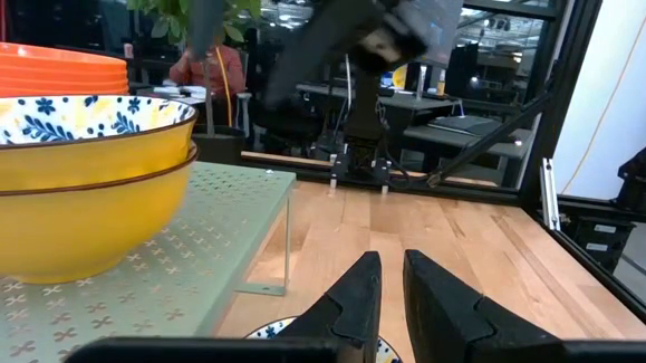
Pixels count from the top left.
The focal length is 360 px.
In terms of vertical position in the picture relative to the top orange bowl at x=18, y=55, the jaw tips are further down.
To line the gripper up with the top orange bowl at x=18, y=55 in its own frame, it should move 23 centimeters to the left and 7 centimeters up.
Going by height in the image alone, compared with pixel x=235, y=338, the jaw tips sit higher.
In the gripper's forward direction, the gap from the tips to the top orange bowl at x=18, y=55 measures 15 centimeters.
